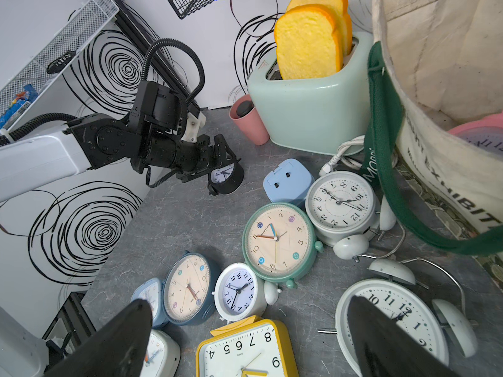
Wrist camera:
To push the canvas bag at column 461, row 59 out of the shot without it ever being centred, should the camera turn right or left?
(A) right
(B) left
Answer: B
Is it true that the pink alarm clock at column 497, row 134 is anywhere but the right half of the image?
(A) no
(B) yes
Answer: A
